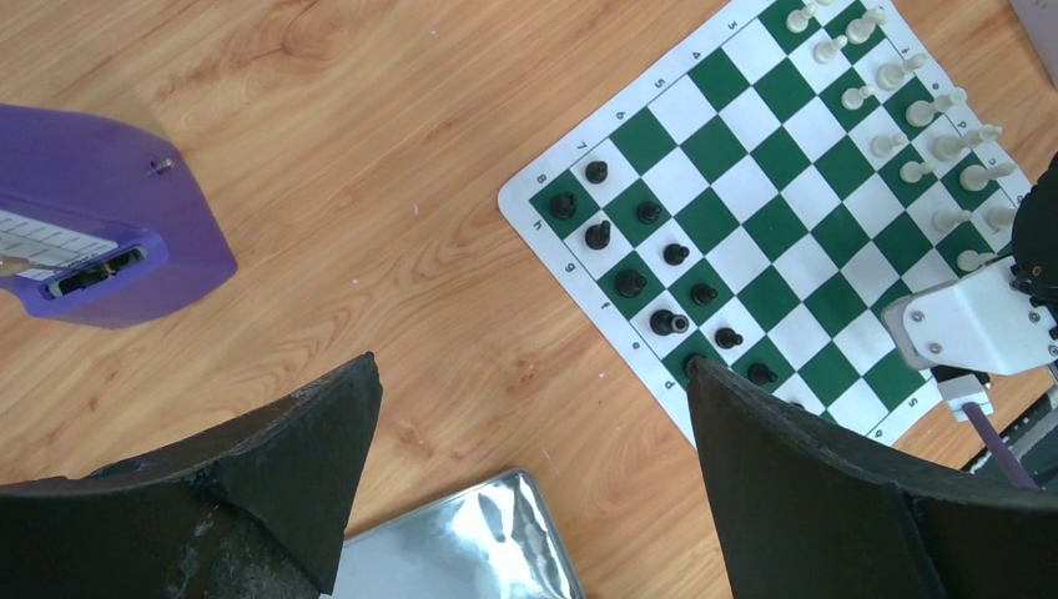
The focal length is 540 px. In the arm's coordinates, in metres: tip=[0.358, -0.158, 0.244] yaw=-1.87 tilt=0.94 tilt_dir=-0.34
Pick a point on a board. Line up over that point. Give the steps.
Board: pixel (709, 222)
Going straight down, the gripper lands at: (512, 346)
Offset right in the image ≈ 0.142 m
Offset up in the image ≈ 0.091 m
Image right, in the arm's axes = (cos(yaw), sin(yaw)) = (cos(-1.87), sin(-1.87)) = (-0.295, -0.956)
Image up, in the arm's axes = (-sin(yaw), cos(yaw)) = (0.956, -0.295)
Move = offset right × image right + offset up × image up = 0.142 × (-0.295, -0.956) + 0.091 × (0.956, -0.295) = (0.045, -0.163) m
New position = tip + move = (0.358, -0.158) + (0.045, -0.163) = (0.403, -0.321) m
Distance to move = √(0.045² + (-0.163)²) = 0.169 m
Already lined up (within 0.02 m)? 0.169 ≥ 0.02, so no
